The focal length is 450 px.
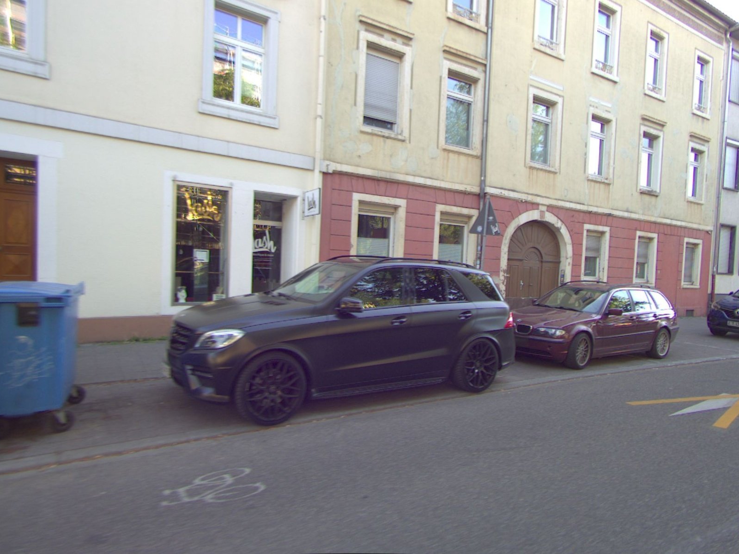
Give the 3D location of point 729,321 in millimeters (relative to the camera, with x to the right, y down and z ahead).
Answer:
(9807, 1151, 12635)

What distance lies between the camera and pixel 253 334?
14.8ft

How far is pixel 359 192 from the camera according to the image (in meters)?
10.6

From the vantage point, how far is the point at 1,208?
24.2 feet

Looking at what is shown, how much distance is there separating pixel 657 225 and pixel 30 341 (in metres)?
19.2

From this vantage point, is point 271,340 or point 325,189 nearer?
point 271,340

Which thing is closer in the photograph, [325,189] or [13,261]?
[13,261]

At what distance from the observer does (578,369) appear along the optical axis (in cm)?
765

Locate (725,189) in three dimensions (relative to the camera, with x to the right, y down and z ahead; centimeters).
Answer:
(1519, -361, 1983)

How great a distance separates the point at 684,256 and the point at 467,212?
11997mm

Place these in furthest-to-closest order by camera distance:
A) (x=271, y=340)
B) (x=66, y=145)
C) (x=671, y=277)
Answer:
(x=671, y=277) > (x=66, y=145) > (x=271, y=340)

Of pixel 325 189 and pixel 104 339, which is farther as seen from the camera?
pixel 325 189

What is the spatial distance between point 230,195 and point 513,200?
7955 millimetres

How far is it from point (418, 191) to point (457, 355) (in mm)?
6252

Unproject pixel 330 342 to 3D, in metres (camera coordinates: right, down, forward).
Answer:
(-0.42, 0.68, 4.89)

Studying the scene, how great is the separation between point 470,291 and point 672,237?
15608 millimetres

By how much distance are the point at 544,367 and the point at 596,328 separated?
1385 millimetres

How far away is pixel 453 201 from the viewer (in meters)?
12.1

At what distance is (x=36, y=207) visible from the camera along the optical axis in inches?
280

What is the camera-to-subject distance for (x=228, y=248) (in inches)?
352

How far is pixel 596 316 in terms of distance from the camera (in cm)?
827

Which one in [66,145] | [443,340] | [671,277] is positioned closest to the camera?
[443,340]

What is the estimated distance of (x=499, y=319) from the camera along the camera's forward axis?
6.46 meters
